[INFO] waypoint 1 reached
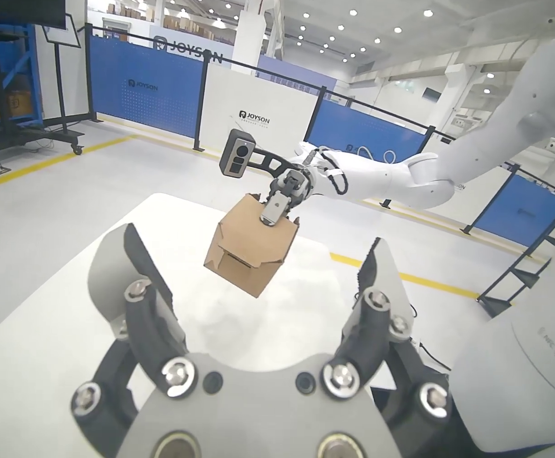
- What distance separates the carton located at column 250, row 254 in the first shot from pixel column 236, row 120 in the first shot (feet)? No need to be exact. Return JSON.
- {"value_ft": 10}
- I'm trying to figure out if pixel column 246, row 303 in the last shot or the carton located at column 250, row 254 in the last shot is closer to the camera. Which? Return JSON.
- {"value": "carton located at column 250, row 254 in the last shot"}
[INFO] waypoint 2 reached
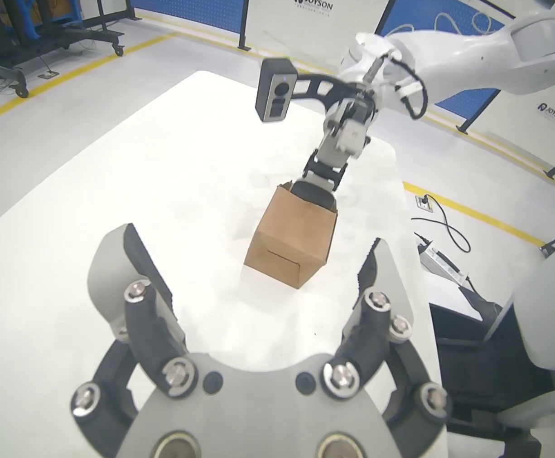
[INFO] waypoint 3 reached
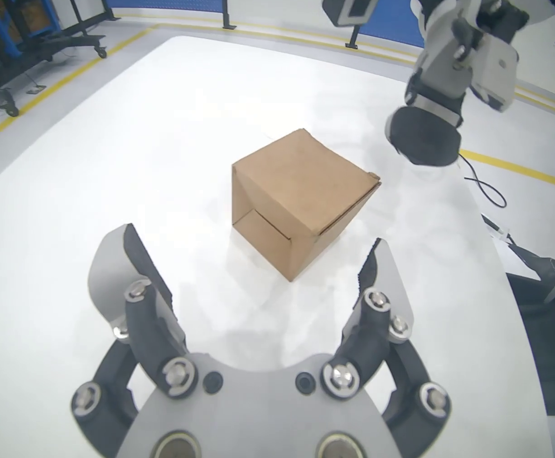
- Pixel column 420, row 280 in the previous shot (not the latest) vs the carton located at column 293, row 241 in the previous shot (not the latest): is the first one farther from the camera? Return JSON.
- {"value": true}
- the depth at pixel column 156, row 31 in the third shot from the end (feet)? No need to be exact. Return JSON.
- {"value_ft": 10}
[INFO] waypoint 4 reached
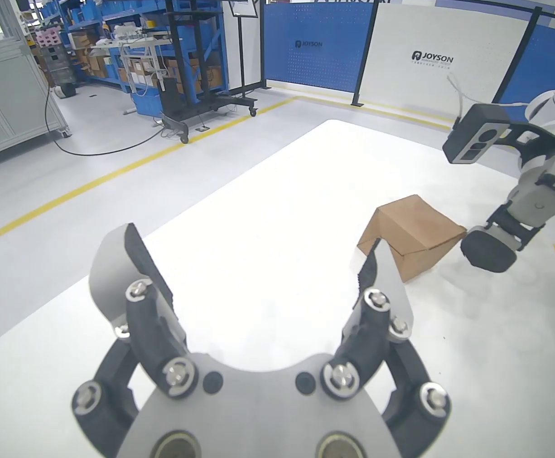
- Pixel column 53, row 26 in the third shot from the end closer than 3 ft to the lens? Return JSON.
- {"value": false}
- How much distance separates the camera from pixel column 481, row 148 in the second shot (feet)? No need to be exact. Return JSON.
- {"value_ft": 8}
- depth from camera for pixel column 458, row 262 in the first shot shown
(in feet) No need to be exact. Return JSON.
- {"value_ft": 8}
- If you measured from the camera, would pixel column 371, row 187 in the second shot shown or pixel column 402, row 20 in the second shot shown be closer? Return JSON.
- {"value": "pixel column 371, row 187 in the second shot shown"}
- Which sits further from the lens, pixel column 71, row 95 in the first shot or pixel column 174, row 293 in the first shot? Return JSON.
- {"value": "pixel column 71, row 95 in the first shot"}
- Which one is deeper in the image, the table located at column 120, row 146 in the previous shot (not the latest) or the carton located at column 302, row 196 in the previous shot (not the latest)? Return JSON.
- {"value": "table"}
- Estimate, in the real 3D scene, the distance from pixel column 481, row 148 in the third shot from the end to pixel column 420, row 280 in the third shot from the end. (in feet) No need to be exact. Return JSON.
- {"value_ft": 11}
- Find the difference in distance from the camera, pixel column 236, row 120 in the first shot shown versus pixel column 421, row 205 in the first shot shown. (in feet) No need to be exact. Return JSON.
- {"value_ft": 8}
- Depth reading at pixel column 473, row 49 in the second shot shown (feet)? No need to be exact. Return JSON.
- {"value_ft": 1}
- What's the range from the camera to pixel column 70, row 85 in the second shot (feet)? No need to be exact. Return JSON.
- {"value_ft": 5}
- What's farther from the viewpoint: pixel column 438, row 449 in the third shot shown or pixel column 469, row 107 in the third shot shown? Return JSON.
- {"value": "pixel column 469, row 107 in the third shot shown"}
